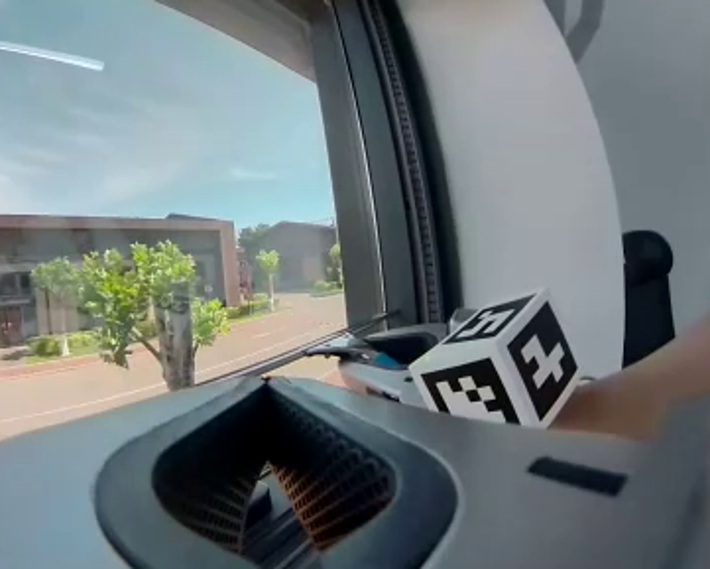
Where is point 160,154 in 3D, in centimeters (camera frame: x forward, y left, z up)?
(29.4, 24.1, 16.3)

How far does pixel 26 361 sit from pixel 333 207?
54.2 centimetres

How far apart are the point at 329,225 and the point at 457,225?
0.230 m

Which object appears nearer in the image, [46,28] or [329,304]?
[46,28]

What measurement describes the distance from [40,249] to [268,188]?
339 mm

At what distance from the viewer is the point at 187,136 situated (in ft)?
1.058

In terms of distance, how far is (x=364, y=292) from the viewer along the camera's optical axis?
1.772 feet

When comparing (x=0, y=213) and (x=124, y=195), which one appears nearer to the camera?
(x=0, y=213)

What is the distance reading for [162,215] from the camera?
30.8cm

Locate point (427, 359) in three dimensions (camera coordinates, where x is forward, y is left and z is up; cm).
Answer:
(19.2, -4.6, -4.6)

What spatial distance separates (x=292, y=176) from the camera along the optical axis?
19.14 inches

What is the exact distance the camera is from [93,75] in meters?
0.200

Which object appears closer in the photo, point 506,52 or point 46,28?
point 46,28

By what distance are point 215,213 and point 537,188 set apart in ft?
1.601

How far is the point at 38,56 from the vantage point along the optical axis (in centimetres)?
13.9

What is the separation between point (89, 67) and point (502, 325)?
0.469 meters

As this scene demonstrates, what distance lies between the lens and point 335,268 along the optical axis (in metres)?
0.590

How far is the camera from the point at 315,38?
0.500 metres

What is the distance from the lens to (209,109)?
34.4cm

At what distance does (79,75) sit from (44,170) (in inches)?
4.97

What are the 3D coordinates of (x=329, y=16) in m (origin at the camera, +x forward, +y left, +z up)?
(0.467, 0.016, 0.542)
